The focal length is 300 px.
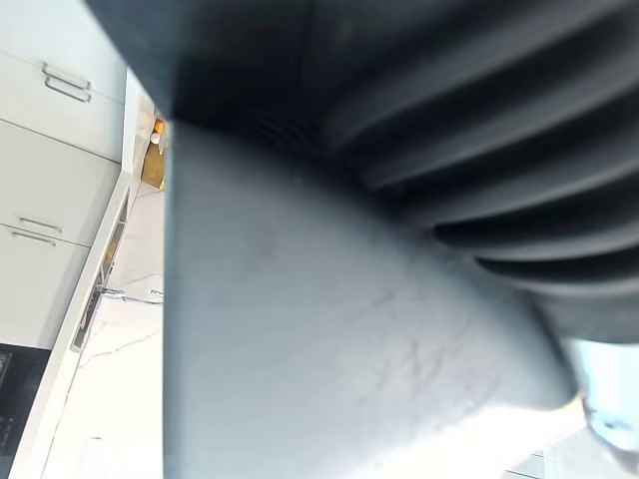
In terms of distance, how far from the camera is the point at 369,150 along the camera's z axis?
0.069 m

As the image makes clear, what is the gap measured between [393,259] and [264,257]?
0.032 metres

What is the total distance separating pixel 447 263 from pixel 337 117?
0.047 m

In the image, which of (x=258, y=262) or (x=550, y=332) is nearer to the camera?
(x=258, y=262)

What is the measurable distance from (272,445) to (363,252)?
0.048 meters

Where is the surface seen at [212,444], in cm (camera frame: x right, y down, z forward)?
(-2.3, 4.0, 6.2)

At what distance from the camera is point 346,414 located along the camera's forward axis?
74mm

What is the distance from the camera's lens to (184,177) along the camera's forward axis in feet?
0.223

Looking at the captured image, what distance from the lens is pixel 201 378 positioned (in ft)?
0.202

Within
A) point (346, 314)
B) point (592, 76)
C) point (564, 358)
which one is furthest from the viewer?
point (564, 358)

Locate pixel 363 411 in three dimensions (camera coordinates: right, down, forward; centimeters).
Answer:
(0.9, 4.0, 7.4)

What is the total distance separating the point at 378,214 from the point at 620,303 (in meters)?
0.067

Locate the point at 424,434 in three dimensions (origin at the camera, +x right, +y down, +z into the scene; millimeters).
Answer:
(23, 44, 72)

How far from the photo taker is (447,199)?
0.233 ft

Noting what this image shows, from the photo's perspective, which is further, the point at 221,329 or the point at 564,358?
the point at 564,358

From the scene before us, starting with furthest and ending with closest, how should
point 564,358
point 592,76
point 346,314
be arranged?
1. point 564,358
2. point 346,314
3. point 592,76

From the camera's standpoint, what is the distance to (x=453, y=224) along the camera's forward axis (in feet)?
0.245

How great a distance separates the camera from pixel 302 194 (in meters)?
0.073

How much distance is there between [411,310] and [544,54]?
56mm

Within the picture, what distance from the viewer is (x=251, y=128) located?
0.070m

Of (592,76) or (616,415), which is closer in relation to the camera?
(592,76)

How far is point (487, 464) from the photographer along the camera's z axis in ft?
0.246

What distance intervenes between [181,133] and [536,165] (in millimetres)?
78
